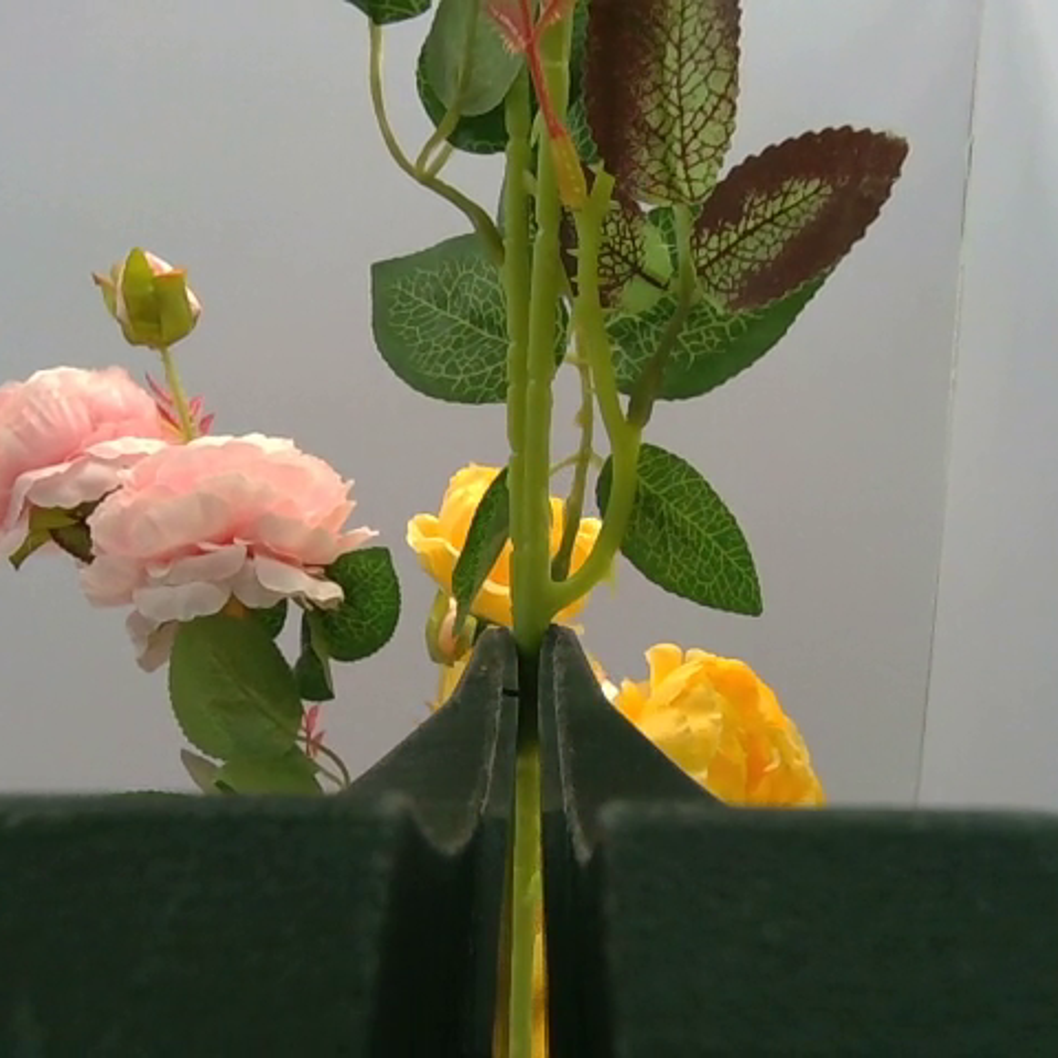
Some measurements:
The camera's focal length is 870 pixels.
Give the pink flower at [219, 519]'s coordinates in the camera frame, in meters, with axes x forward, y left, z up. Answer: 0.230, 0.086, 0.005
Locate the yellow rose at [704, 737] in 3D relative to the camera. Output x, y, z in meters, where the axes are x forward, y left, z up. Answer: 0.168, -0.032, -0.039
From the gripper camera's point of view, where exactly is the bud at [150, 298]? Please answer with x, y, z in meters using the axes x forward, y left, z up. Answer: 0.272, 0.123, 0.076
